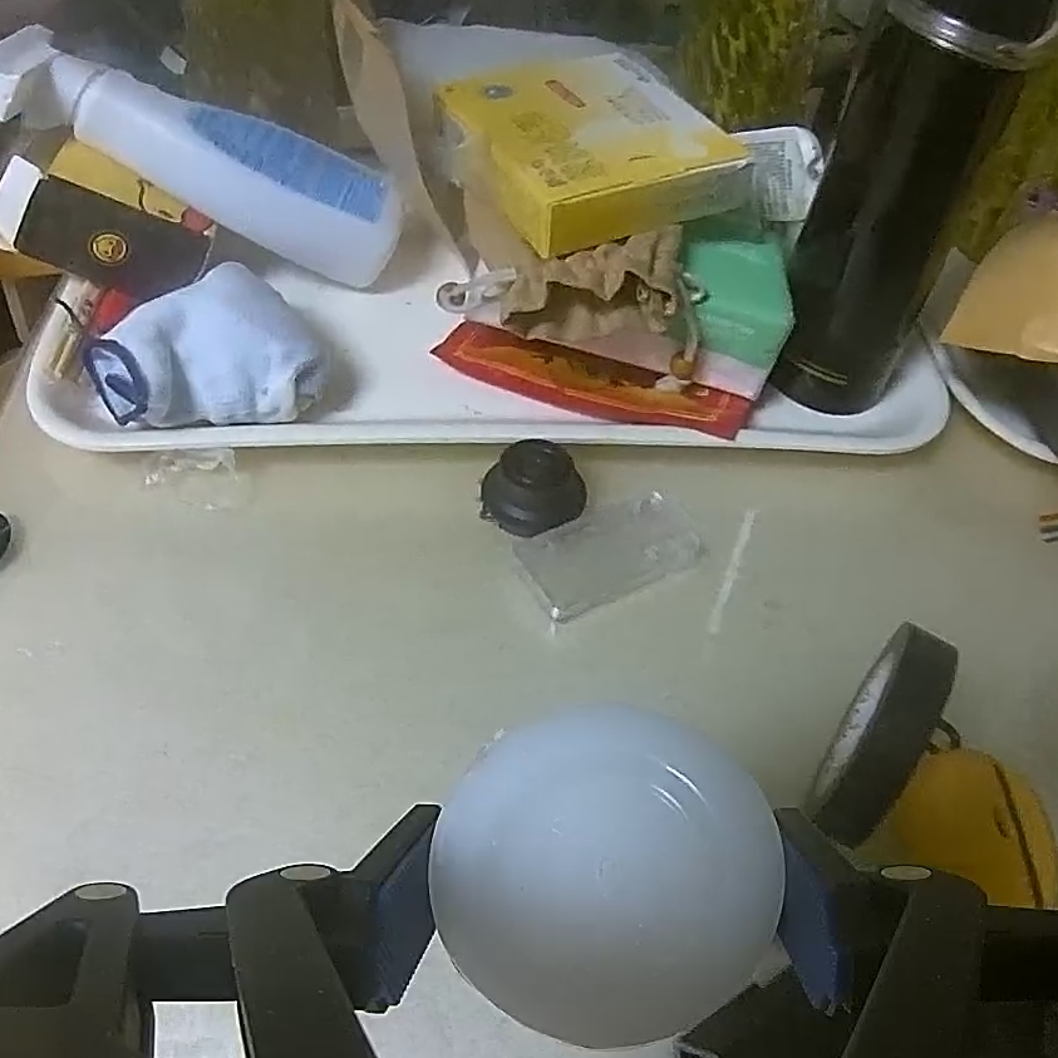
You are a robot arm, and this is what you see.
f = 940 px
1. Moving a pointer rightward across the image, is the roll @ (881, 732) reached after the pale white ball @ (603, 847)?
yes
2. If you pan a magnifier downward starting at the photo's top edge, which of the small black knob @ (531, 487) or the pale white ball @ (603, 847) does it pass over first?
the small black knob
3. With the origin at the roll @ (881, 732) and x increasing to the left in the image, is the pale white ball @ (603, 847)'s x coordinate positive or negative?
positive
